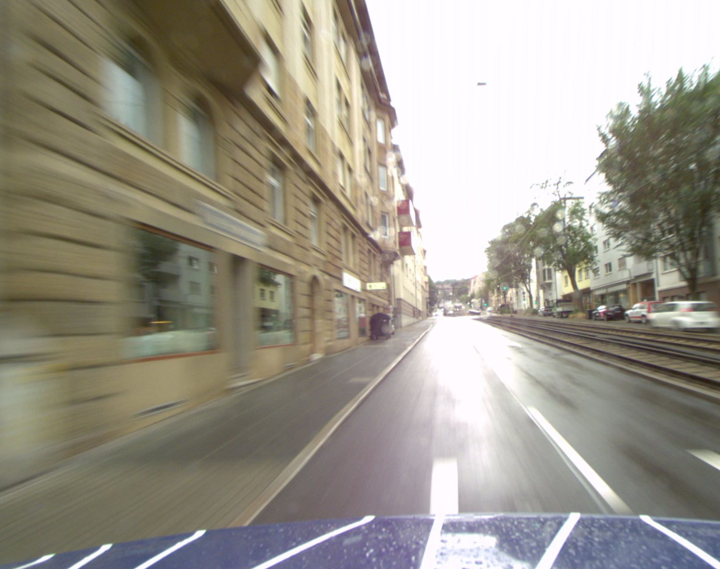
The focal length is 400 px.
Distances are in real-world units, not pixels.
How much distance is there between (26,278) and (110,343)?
1.21 metres

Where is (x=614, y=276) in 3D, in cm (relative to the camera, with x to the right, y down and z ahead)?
(2793, -96, 3919)

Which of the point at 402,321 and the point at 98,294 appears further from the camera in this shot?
the point at 402,321

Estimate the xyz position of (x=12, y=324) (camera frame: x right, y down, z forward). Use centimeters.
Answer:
(-342, 44, 489)

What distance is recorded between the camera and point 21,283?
16.2 feet

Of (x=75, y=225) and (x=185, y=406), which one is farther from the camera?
(x=185, y=406)

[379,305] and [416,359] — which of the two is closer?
[416,359]

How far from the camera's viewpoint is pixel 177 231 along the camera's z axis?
722cm

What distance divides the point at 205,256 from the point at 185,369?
207 cm

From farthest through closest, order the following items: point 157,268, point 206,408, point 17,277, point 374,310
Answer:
point 374,310 → point 157,268 → point 206,408 → point 17,277

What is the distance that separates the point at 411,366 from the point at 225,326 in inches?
225

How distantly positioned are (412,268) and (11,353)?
141 ft

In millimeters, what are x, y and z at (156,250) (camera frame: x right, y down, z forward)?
(-3129, -501, 7337)

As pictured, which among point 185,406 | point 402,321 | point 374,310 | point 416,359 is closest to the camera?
point 185,406

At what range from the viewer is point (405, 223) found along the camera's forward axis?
130ft

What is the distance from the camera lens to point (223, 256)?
8.49 meters

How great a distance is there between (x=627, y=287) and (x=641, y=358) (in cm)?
3153

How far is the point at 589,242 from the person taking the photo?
1477 inches

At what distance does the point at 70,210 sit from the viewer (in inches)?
217

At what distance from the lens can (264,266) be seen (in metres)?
10.0

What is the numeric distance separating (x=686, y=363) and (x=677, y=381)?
2.76m

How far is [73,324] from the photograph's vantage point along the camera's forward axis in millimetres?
5345

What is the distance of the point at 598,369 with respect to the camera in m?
9.33
